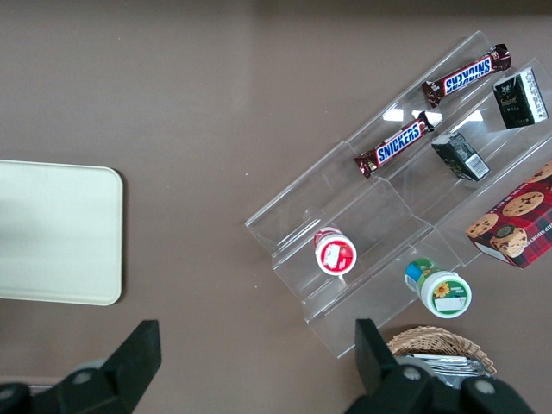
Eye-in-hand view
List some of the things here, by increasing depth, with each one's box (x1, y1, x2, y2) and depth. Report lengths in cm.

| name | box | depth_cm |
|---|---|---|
| white green plastic jar | [405, 258, 472, 318] | 37.5 |
| chocolate bar | [431, 133, 490, 181] | 48.4 |
| chocolate bar | [354, 112, 434, 178] | 51.2 |
| wicker basket | [387, 326, 497, 374] | 59.7 |
| clear plastic organizer tray | [246, 32, 552, 356] | 59.9 |

